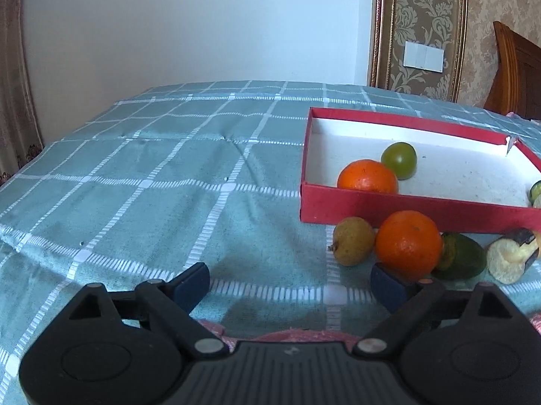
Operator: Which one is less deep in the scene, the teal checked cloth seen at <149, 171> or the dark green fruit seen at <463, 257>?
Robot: The dark green fruit is closer.
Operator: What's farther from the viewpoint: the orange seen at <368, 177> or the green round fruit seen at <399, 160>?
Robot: The green round fruit lies farther out.
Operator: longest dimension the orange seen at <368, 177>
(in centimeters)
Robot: Probably 4.2 cm.
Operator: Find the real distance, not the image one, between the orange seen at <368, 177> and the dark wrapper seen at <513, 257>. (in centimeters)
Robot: Straight line: 12.2 cm.
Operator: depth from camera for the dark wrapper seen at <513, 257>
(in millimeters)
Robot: About 142 mm.
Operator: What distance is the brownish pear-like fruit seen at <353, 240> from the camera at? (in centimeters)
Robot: Maybe 16.0 cm.
